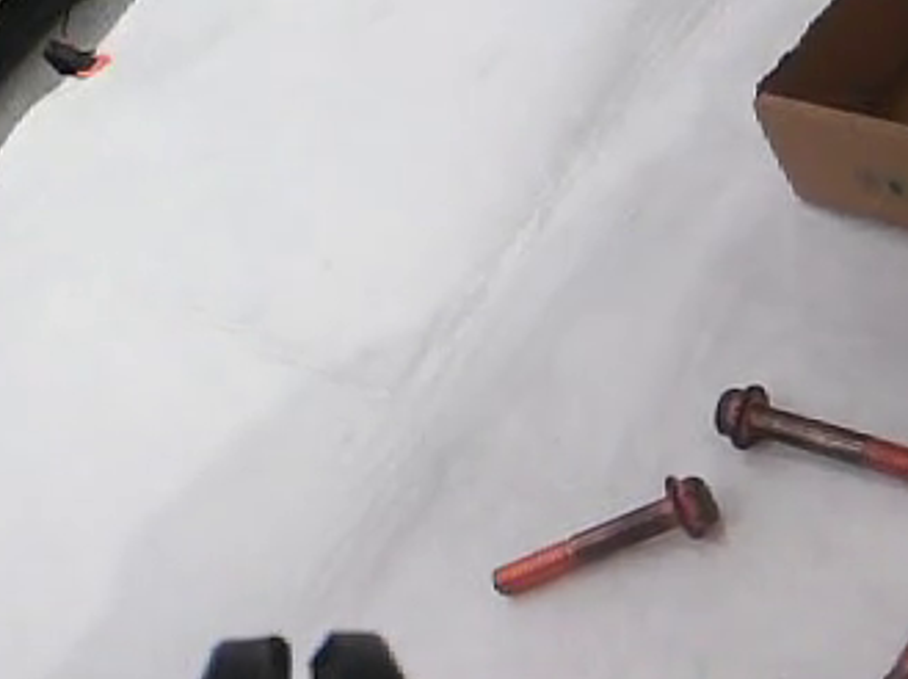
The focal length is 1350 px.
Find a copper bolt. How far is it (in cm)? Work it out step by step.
Position in the image: (685, 509)
Edge pixels: (503, 565), (713, 498)
Size in the image = sqrt((713 - 503)^2 + (565 - 498)^2) = 220 px
Physical size ≈ 7.2 cm
Distance = focal length * physical size / size in the image = 1350 * 7.2 / 220 = 44.2 cm
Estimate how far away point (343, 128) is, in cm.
64.9
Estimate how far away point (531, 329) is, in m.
0.51
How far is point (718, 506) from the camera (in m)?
0.42
